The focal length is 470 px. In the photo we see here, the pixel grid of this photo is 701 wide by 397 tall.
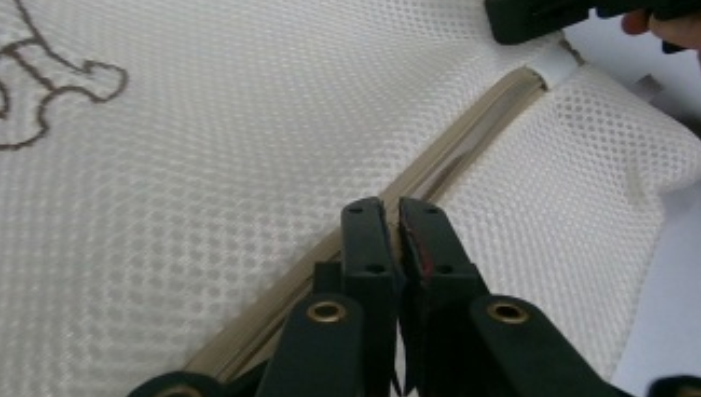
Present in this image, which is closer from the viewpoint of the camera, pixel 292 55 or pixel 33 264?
pixel 33 264

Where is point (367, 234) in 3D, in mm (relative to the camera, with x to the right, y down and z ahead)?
(3, 7, 96)

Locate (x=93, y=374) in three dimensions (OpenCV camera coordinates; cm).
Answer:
(-5.5, 3.8, 9.8)

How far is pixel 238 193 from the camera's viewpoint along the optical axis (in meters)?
0.153

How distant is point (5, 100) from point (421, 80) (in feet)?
0.511

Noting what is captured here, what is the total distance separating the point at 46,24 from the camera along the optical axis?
0.566 feet

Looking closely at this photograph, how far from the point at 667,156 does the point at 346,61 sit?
0.489 feet

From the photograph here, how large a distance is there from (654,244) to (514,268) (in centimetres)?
8.1

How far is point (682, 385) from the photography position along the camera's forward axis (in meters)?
0.061

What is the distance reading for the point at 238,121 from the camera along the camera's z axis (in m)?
0.181

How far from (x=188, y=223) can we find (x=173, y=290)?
24 millimetres

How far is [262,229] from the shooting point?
0.138m

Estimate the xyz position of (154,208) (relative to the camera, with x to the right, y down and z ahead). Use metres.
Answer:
(-0.059, 0.003, 0.139)

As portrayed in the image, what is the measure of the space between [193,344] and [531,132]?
0.162m

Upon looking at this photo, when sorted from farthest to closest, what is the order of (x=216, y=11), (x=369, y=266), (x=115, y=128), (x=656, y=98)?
(x=656, y=98)
(x=216, y=11)
(x=115, y=128)
(x=369, y=266)

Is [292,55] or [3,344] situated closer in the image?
[3,344]

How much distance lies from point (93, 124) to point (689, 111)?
315 millimetres

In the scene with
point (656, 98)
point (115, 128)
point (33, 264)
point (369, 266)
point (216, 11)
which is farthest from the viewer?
point (656, 98)

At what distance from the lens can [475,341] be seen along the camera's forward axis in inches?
2.73

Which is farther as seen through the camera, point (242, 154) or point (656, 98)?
point (656, 98)

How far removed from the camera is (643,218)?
0.203 metres

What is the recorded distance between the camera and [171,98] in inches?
7.07

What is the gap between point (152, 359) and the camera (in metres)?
0.102
